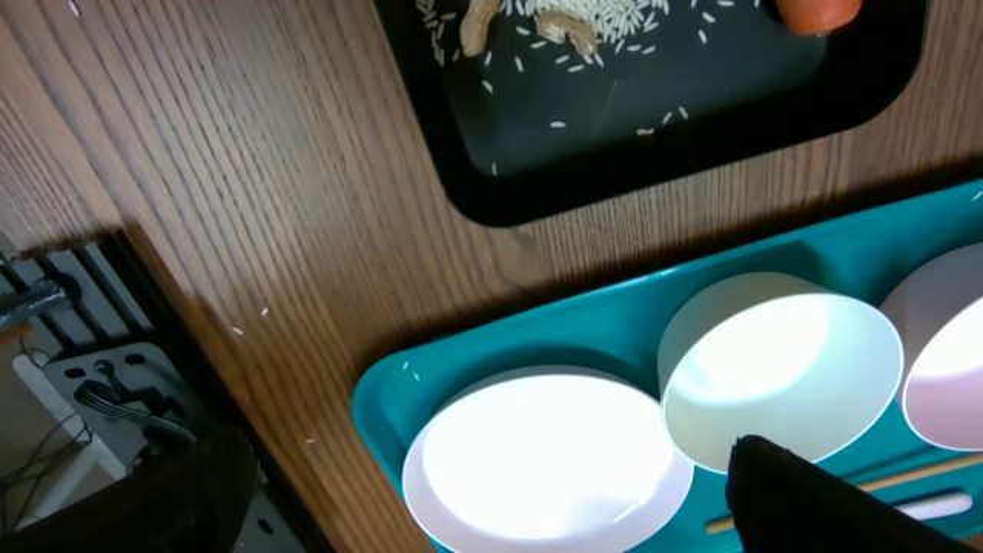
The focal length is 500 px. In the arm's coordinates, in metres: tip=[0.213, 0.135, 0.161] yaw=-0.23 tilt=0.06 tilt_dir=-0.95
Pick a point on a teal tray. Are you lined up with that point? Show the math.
Teal tray: pixel (854, 252)
Going straight down, the gripper lands at: (478, 197)
Error right in the picture ≈ 0.204 m
Error up in the picture ≈ -0.037 m
Picture right, in the arm's axes = (cos(yaw), sin(yaw)) = (cos(-0.23), sin(-0.23)) = (0.974, -0.228)
Picture up, in the arm's axes = (-sin(yaw), cos(yaw)) = (0.228, 0.974)
Move = error right * picture right + error up * picture up = 0.204 * (0.974, -0.228) + (-0.037) * (0.228, 0.974) = (0.190, -0.083) m
New position = tip + move = (0.213, 0.135) + (0.190, -0.083) = (0.403, 0.052) m
Distance to move = sqrt(0.190^2 + (-0.083)^2) = 0.207 m
Lined up (within 0.02 m)? 0.207 >= 0.02, so no
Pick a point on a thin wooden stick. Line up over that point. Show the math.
Thin wooden stick: pixel (899, 481)
Going straight down, the gripper lands at: (478, 197)
Error right in the picture ≈ 0.303 m
Error up in the picture ≈ -0.220 m
Picture right, in the arm's axes = (cos(yaw), sin(yaw)) = (cos(-0.23), sin(-0.23)) = (0.974, -0.228)
Picture up, in the arm's axes = (-sin(yaw), cos(yaw)) = (0.228, 0.974)
Move = error right * picture right + error up * picture up = 0.303 * (0.974, -0.228) + (-0.220) * (0.228, 0.974) = (0.245, -0.283) m
New position = tip + move = (0.213, 0.135) + (0.245, -0.283) = (0.458, -0.148) m
Distance to move = sqrt(0.245^2 + (-0.283)^2) = 0.374 m
Lined up already (within 0.02 m)? 0.374 >= 0.02, so no
